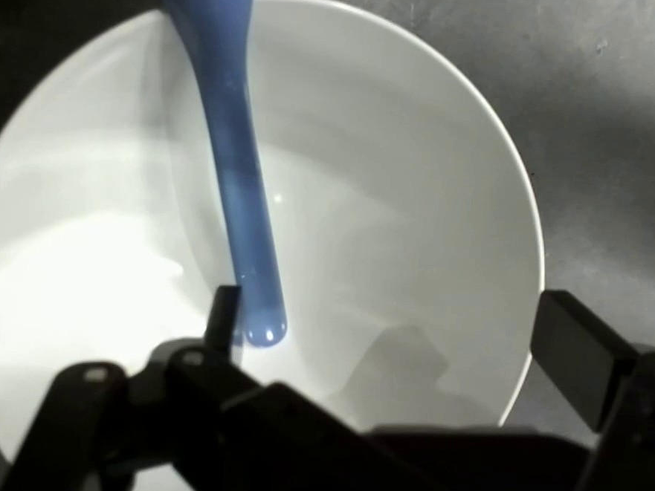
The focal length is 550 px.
the white bowl seen at (410,231) z distance from camera: 0.230 meters.
camera depth of pixel (288,351): 0.243 meters.
camera-to-pixel (365,316) distance: 0.243 meters.
depth of the blue fork seen at (239,164): 0.196 meters.
the blue fork seen at (239,164) to the white bowl seen at (410,231) dist: 0.078 meters.
pixel (404,21) depth value: 0.246 meters.
pixel (297,438) distance to camera: 0.085 meters.
